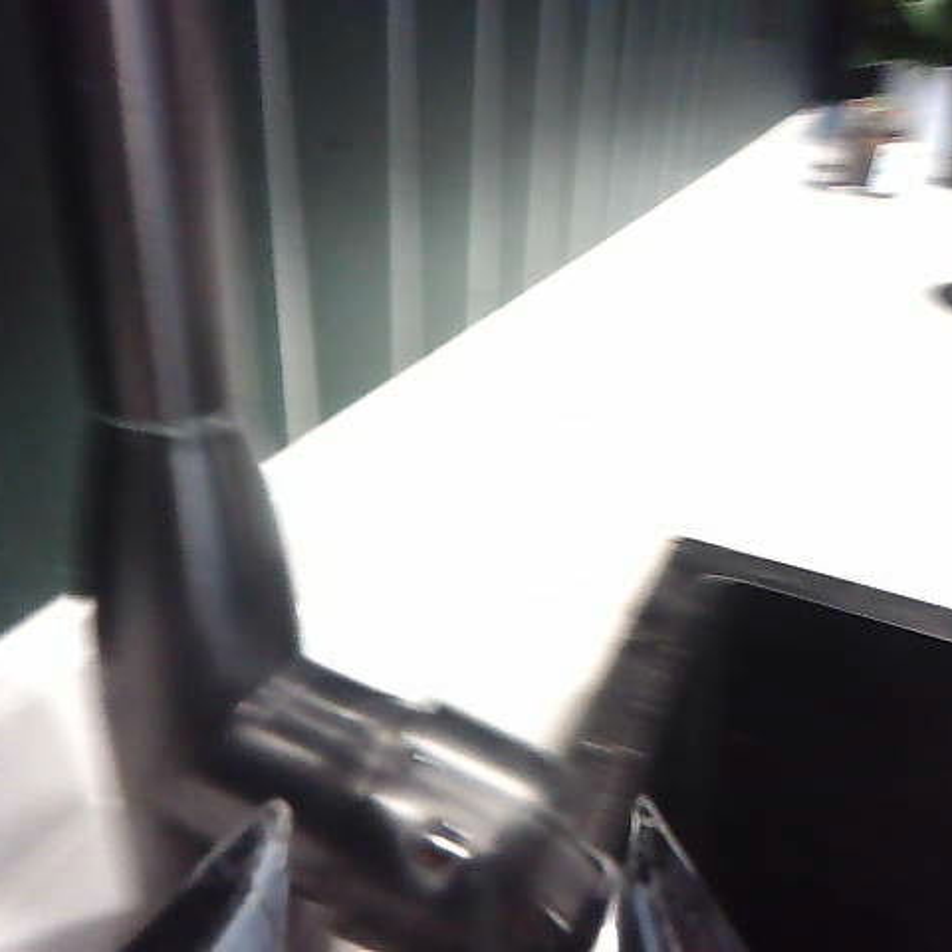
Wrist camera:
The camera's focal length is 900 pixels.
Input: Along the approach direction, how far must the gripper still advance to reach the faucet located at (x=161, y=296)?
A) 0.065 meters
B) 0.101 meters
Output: A)
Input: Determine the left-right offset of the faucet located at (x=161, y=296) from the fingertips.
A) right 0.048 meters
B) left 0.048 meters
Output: B)
